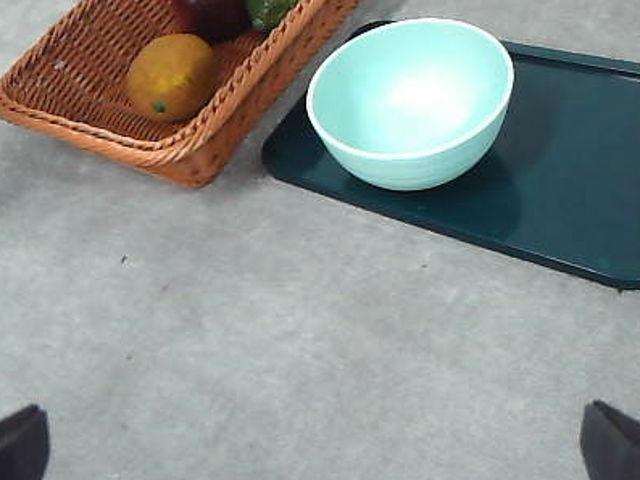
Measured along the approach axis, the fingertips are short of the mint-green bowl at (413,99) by 37 cm.
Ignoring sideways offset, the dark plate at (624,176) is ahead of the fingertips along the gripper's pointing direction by 30 cm.
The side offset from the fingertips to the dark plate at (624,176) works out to 18 cm to the right.
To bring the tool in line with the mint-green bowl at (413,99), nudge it right.
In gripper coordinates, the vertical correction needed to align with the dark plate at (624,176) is 4 cm down.
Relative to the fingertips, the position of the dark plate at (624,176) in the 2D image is higher.
